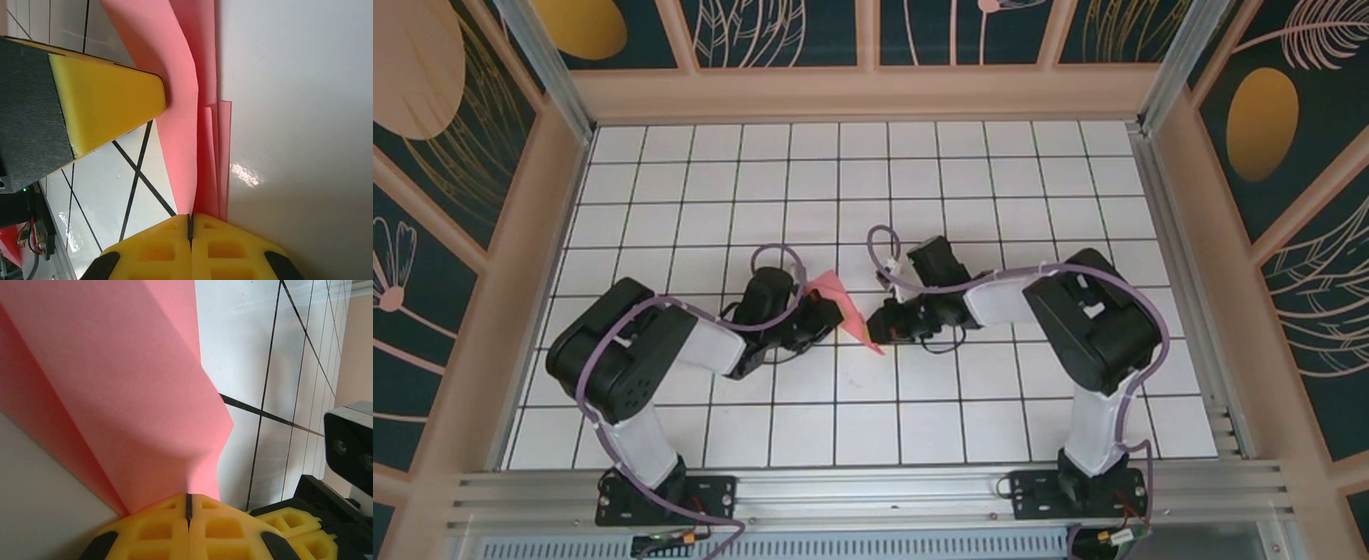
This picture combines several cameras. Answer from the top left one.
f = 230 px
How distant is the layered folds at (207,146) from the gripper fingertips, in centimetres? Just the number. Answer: 3.4
